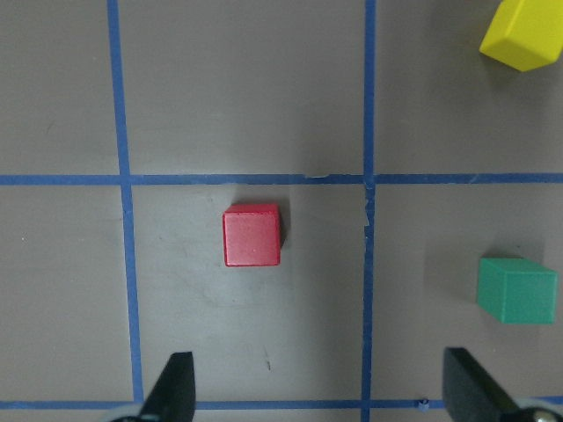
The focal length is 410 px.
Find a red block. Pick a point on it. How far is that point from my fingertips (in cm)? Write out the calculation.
Where the fingertips would meet: pixel (315, 358), depth ≈ 16.0 cm
Red block: pixel (251, 224), depth ≈ 35.6 cm
Forward = object depth − fingertip depth = 35.6 − 16.0 = 19.6 cm
Right of the fingertips ≈ -4.1 cm
Down from the fingertips ≈ -4.7 cm
Distance = √(forward² + right² + down²) = √(19.6² + (-4.1)² + (-4.7)²) = 20.6 cm
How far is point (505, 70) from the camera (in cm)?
38.9
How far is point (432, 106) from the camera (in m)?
0.393
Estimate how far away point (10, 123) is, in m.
0.394
